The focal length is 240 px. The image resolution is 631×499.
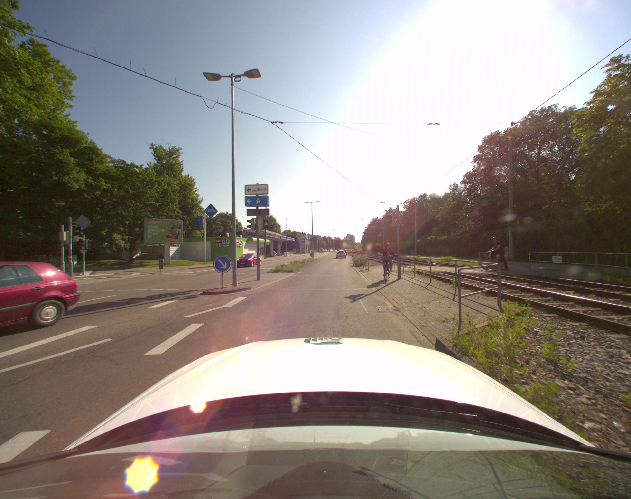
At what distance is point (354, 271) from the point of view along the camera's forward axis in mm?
15976

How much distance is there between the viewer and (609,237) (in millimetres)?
13437

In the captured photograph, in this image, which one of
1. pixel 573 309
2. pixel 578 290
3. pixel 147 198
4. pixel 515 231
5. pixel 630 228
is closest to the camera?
pixel 573 309

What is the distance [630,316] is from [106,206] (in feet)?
125

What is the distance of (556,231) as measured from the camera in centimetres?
1663

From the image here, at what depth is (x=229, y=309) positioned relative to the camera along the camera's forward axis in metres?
6.20

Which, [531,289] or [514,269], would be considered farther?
[514,269]

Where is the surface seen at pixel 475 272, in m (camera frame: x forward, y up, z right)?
(13.06, -1.30, 8.63)

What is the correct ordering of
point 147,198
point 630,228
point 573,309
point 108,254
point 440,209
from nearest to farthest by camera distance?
point 573,309
point 630,228
point 147,198
point 108,254
point 440,209

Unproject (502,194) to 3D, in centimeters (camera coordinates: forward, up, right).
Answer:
(2836, 639, 2195)

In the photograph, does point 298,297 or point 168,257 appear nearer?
point 298,297

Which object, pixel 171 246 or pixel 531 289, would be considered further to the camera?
pixel 171 246

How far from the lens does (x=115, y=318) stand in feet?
17.6

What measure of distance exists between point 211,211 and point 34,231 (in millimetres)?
15769

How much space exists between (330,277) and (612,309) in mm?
9746

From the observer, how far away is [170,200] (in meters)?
28.2

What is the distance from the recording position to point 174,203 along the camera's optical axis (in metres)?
29.5

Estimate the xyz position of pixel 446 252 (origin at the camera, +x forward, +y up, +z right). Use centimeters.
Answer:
(3361, -54, 1798)

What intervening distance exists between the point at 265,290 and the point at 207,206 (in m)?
27.7

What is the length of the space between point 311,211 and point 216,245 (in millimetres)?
15438

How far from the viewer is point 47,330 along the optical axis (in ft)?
15.4

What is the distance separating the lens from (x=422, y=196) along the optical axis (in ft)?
209

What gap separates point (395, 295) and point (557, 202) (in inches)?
1069
